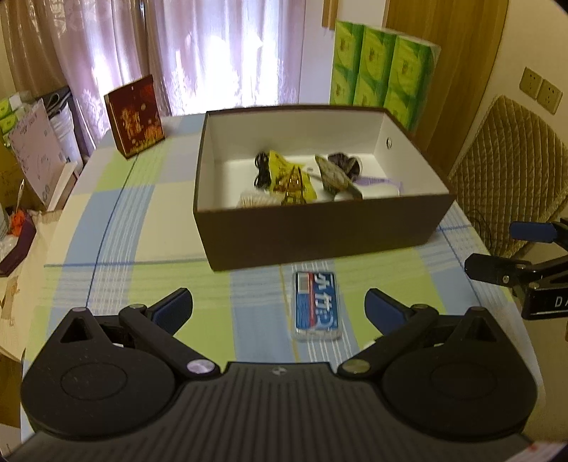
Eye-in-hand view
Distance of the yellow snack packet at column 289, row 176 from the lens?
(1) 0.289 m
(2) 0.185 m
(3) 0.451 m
3
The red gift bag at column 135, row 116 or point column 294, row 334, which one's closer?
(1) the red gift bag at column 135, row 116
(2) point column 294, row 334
2
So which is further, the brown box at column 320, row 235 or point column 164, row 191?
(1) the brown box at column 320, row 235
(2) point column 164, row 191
2
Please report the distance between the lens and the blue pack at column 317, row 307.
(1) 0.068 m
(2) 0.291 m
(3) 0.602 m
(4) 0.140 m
2
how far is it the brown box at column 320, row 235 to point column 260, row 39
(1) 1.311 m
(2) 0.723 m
1
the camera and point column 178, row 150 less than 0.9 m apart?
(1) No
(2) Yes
2
